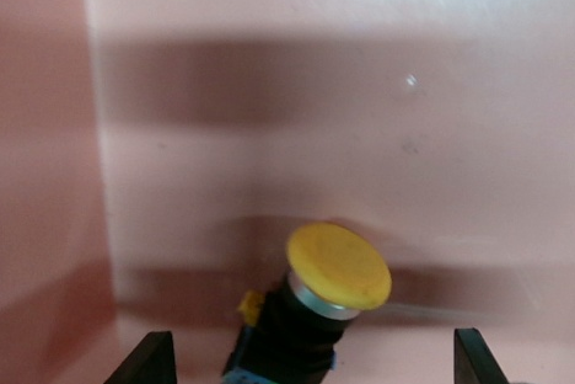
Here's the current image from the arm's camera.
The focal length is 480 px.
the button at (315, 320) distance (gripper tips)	0.7 centimeters
